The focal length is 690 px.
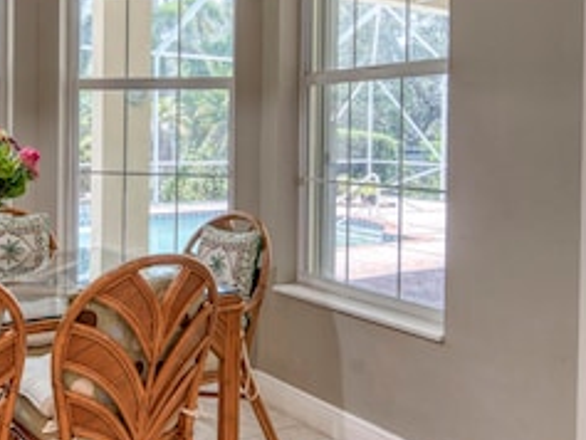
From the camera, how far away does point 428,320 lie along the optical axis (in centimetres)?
278

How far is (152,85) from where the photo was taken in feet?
11.1

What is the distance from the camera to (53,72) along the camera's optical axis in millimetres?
3382

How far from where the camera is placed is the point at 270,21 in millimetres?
3200

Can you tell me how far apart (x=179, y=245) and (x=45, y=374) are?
55.0 inches

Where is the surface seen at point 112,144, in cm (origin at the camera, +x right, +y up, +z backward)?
(-95, 39, -346)

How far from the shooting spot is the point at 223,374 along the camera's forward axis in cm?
224

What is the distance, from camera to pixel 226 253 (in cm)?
260

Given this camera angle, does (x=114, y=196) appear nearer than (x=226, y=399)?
No

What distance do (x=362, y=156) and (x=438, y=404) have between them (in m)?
1.00

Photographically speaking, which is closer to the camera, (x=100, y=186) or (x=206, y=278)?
(x=206, y=278)

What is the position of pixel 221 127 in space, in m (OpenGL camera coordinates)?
(-0.37, 0.46, -3.39)

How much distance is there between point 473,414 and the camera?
2534 mm

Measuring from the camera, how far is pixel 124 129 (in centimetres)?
345

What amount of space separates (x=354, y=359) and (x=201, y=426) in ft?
2.32

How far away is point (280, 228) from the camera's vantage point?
10.8 ft

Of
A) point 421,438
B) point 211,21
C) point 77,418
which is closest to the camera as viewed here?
point 77,418

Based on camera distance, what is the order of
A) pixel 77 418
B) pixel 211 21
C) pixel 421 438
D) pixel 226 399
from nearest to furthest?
pixel 77 418 < pixel 226 399 < pixel 421 438 < pixel 211 21

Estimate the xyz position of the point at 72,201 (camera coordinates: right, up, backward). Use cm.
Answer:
(-116, 10, -347)

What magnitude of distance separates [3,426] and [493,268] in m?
1.58

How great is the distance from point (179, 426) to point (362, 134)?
148cm

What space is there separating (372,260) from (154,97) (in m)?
1.33

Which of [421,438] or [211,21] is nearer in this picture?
[421,438]
